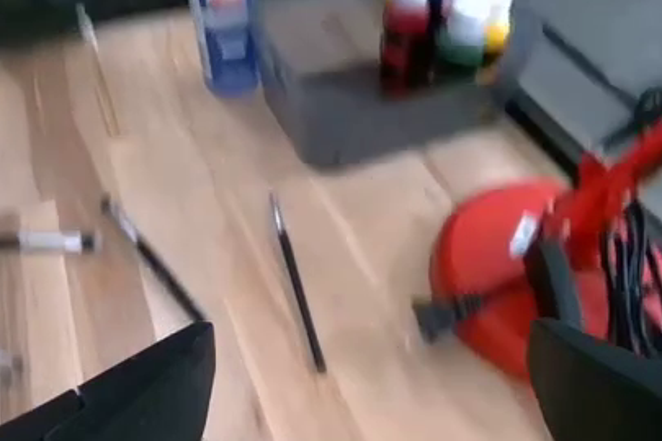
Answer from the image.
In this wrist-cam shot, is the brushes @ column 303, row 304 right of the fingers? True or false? False.
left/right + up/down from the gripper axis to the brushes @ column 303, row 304 Left: 0.028 m; down: 0.092 m.
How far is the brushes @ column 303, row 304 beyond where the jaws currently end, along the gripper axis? ~0.199 m.
